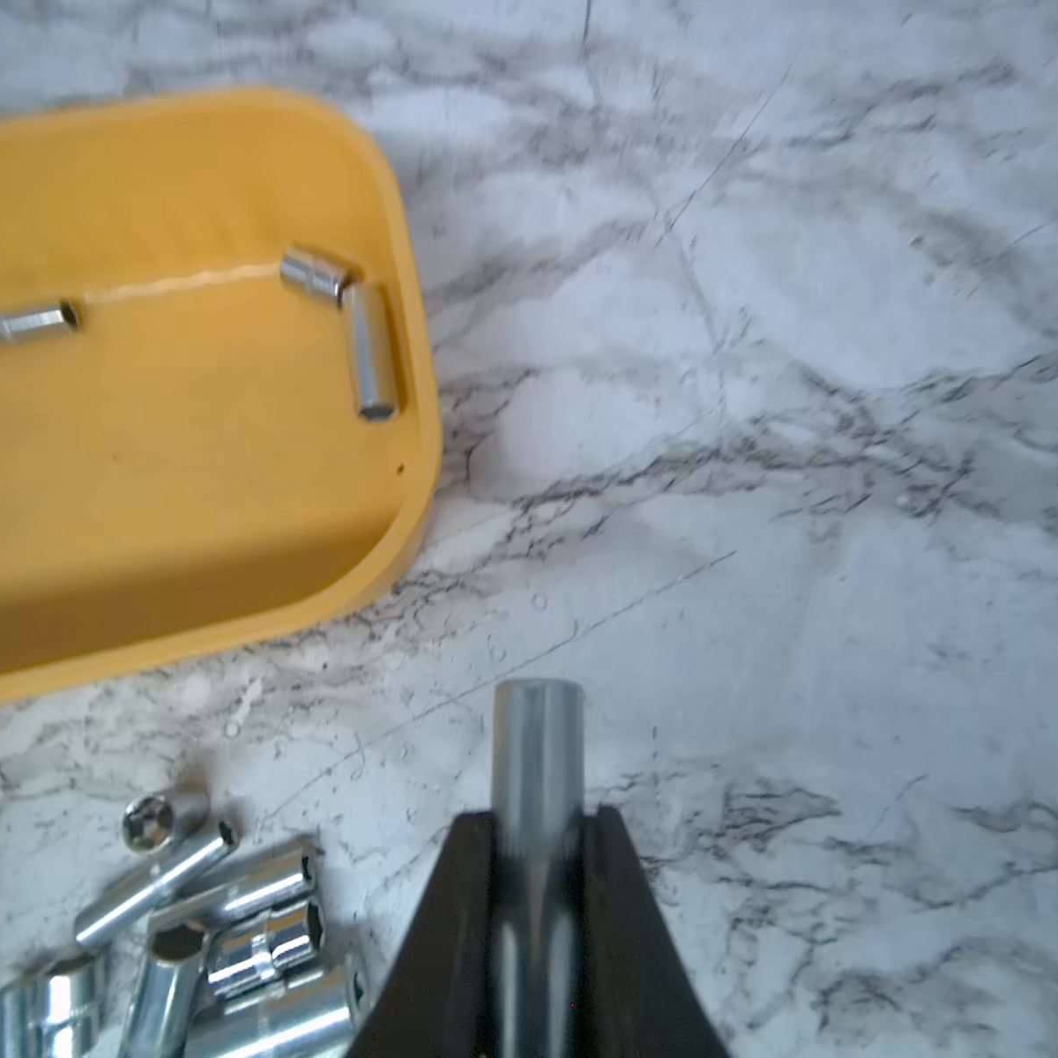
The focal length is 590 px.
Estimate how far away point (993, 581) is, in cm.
22.9
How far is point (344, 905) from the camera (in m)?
0.190
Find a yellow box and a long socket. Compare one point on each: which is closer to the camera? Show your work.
Yellow box: pixel (5, 523), depth ≈ 21.6 cm
Long socket: pixel (540, 707), depth ≈ 8.5 cm
Comparison: 8.5 < 21.6
Closer: long socket
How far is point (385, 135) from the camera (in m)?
0.273
